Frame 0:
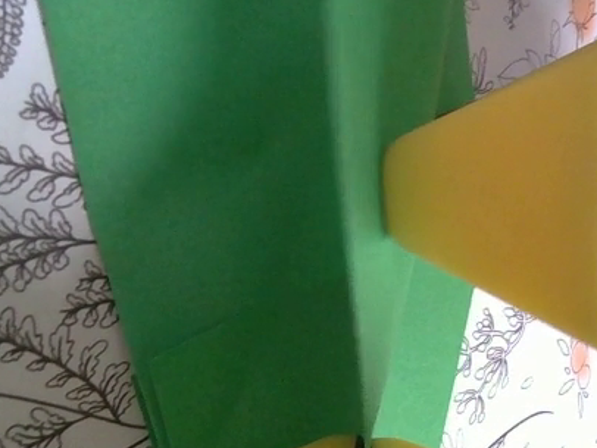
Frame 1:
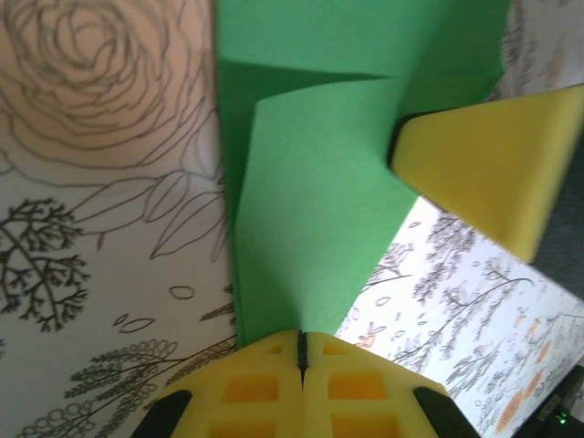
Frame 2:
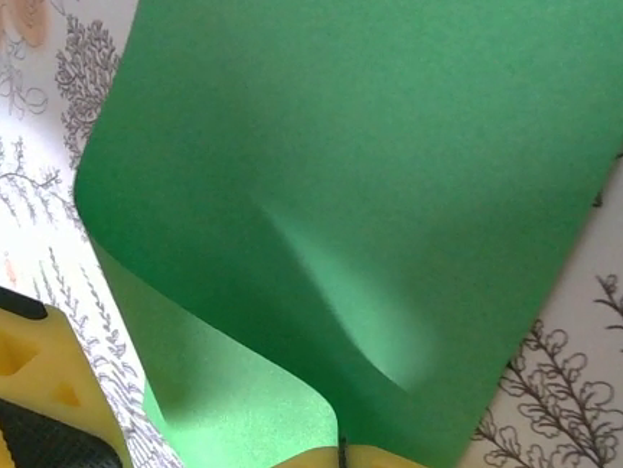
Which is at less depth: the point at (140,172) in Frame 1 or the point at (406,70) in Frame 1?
the point at (140,172) in Frame 1

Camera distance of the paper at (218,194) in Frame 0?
~3.8 inches

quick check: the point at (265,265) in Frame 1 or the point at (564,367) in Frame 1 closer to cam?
the point at (265,265) in Frame 1

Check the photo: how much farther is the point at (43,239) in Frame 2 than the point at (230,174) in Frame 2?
~4.3 inches

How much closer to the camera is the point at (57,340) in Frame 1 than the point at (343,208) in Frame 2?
1.2 inches

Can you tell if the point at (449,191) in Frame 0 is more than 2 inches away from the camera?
yes

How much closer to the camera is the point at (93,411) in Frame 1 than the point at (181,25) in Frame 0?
0.9 inches

